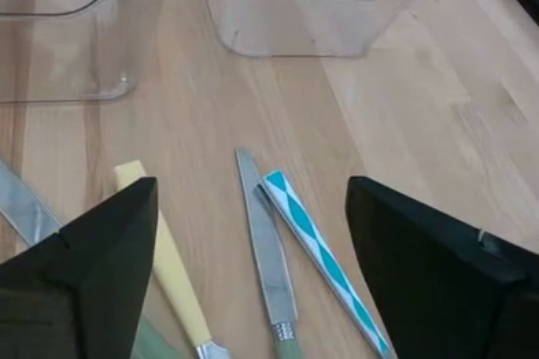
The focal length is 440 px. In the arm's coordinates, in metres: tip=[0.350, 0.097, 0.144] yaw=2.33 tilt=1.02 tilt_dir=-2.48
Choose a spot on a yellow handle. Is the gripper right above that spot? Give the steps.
Yellow handle: pixel (170, 271)
Spot straight below the gripper: (180, 327)
Gap right in the image ~ -0.006 m
Gap up in the image ~ 0.028 m
Image right, in the arm's axes = (cos(yaw), sin(yaw)) = (cos(2.33), sin(2.33)) = (-0.688, 0.725)
Image up, in the arm's axes = (-sin(yaw), cos(yaw)) = (-0.725, -0.688)
Move = gap right * image right + gap up * image up = -0.006 * (-0.688, 0.725) + 0.028 * (-0.725, -0.688) = (-0.016, -0.024) m
Target = tip + move = (0.350, 0.097) + (-0.016, -0.024) = (0.334, 0.073) m
Length of the move = sqrt((-0.016)**2 + (-0.024)**2) = 0.029 m
Lined up (within 0.02 m)? 0.029 >= 0.02, so no
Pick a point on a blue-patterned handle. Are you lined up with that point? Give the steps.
Blue-patterned handle: pixel (277, 184)
Spot straight below the gripper: (180, 327)
Gap right in the image ~ 0.059 m
Gap up in the image ~ 0.087 m
Image right, in the arm's axes = (cos(yaw), sin(yaw)) = (cos(2.33), sin(2.33)) = (-0.688, 0.725)
Image up, in the arm's axes = (-sin(yaw), cos(yaw)) = (-0.725, -0.688)
Move = gap right * image right + gap up * image up = 0.059 * (-0.688, 0.725) + 0.087 * (-0.725, -0.688) = (-0.104, -0.017) m
Target = tip + move = (0.350, 0.097) + (-0.104, -0.017) = (0.246, 0.080) m
Length of the move = sqrt((-0.104)**2 + (-0.017)**2) = 0.105 m
Lined up (within 0.02 m)? 0.105 >= 0.02, so no
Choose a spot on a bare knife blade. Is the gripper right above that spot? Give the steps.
Bare knife blade: pixel (15, 199)
Spot straight below the gripper: (180, 327)
Gap right in the image ~ -0.097 m
Gap up in the image ~ 0.063 m
Image right, in the arm's axes = (cos(yaw), sin(yaw)) = (cos(2.33), sin(2.33)) = (-0.688, 0.725)
Image up, in the arm's axes = (-sin(yaw), cos(yaw)) = (-0.725, -0.688)
Move = gap right * image right + gap up * image up = -0.097 * (-0.688, 0.725) + 0.063 * (-0.725, -0.688) = (0.021, -0.114) m
Target = tip + move = (0.350, 0.097) + (0.021, -0.114) = (0.371, -0.017) m
Length of the move = sqrt(0.021**2 + (-0.114)**2) = 0.116 m
Lined up (within 0.02 m)? 0.116 >= 0.02, so no
